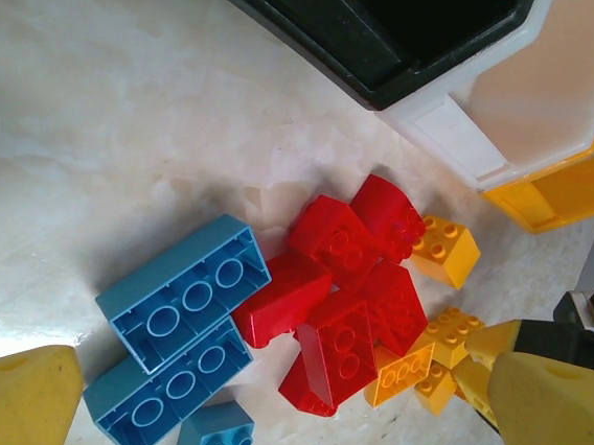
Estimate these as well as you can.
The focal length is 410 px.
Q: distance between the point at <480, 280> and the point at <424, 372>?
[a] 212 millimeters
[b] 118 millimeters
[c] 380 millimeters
[b] 118 millimeters
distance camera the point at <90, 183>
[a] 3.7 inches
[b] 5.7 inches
[b] 5.7 inches
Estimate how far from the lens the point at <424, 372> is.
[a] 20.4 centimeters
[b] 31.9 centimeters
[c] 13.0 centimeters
[b] 31.9 centimeters
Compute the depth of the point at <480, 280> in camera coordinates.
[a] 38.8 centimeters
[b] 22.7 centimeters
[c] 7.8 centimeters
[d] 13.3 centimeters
[a] 38.8 centimeters
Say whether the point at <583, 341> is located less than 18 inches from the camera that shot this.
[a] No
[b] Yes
[b] Yes
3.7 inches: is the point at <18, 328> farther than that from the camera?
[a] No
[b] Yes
[b] Yes
